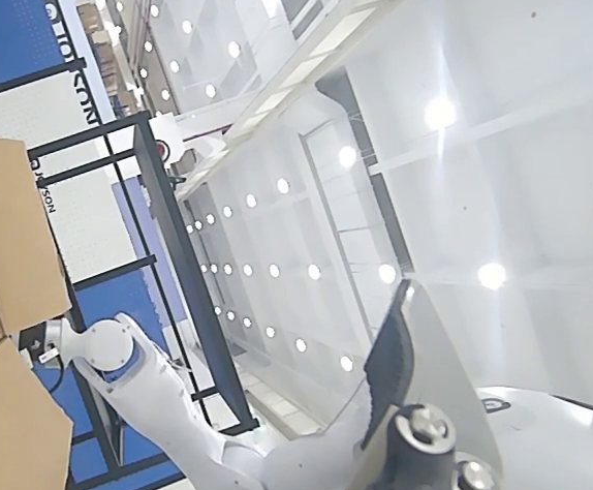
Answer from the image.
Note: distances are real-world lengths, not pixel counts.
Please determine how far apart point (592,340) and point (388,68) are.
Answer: 331 cm
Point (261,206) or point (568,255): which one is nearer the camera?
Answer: point (568,255)
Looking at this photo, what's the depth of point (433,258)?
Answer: 610 cm
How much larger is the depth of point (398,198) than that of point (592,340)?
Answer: 121 cm
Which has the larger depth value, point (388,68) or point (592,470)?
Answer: point (388,68)
